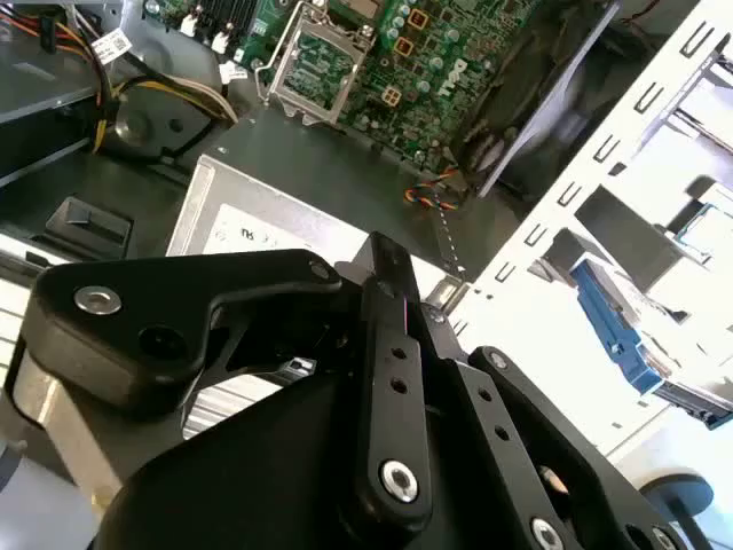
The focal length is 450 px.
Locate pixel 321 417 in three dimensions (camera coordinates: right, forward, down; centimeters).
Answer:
(-0.7, 7.7, 2.4)

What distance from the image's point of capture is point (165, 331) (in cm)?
7.1

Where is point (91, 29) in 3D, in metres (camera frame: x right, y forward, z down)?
(-0.179, 0.292, -0.160)

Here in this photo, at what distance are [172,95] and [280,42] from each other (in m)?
0.096

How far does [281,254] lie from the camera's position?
108mm

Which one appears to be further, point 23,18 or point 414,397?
point 23,18

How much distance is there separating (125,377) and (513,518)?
2.26 inches

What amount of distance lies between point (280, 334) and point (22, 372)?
49 mm

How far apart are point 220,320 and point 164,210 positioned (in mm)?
284

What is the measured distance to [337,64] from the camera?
12.17 inches

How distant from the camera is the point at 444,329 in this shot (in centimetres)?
11.9

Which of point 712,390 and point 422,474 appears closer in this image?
point 422,474

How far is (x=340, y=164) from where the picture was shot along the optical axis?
28.1cm

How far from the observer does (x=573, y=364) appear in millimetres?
468

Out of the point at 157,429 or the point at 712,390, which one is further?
the point at 712,390

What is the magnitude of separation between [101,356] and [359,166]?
250 millimetres

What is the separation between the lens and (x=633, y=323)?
12.23 inches

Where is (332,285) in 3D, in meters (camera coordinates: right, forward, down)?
(-0.008, 0.107, 0.003)

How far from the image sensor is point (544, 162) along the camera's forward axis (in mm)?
200

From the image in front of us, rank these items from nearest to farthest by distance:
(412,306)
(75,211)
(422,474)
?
(422,474)
(412,306)
(75,211)

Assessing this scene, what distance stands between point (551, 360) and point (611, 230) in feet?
0.650

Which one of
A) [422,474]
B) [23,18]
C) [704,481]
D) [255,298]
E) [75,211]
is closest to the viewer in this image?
[422,474]

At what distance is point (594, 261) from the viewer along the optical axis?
36.1cm
